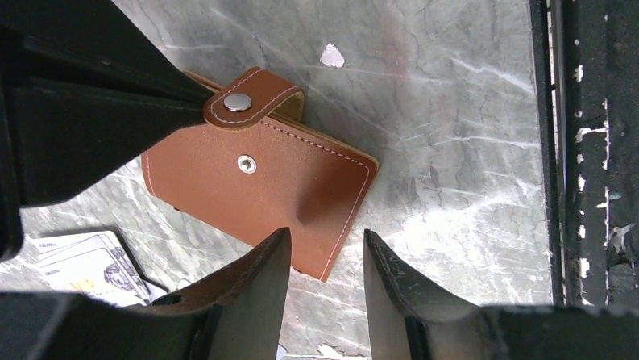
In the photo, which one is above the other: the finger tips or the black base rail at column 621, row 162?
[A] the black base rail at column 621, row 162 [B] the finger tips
A
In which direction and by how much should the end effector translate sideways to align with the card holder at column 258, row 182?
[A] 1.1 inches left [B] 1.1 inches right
A
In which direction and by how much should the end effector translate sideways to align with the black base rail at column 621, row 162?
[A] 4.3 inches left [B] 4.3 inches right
B
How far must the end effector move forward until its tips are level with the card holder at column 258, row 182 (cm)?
1.4 centimetres
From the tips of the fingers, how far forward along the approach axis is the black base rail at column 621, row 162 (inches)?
0.4 inches
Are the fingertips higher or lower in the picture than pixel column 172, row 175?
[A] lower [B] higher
A
